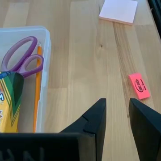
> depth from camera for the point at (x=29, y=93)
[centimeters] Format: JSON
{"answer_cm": 25.3}
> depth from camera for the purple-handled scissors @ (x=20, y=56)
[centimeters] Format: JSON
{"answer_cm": 28.8}
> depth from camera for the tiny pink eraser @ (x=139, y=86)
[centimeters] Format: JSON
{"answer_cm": 22.9}
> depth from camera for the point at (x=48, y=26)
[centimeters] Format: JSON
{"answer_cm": 32.5}
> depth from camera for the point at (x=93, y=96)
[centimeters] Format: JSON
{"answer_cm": 23.9}
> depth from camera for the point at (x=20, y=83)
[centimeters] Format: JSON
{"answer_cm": 23.6}
